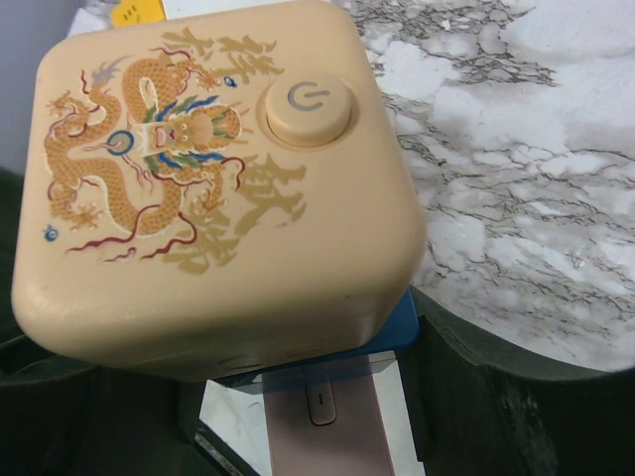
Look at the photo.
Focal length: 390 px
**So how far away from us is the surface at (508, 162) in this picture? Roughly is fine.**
The surface at (508, 162) sits about 27 centimetres away.

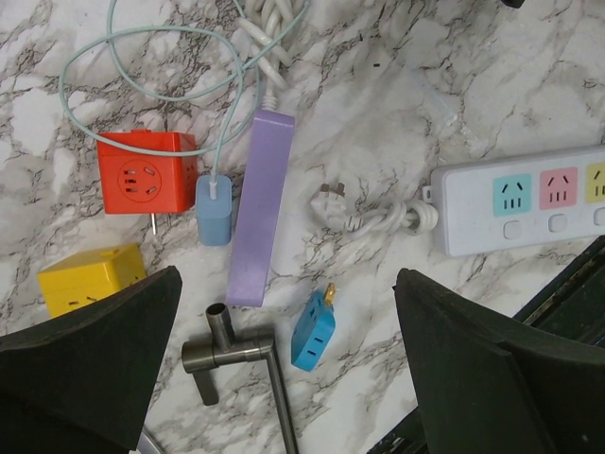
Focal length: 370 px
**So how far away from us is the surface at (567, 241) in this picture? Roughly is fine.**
The surface at (567, 241) sits about 36 centimetres away.

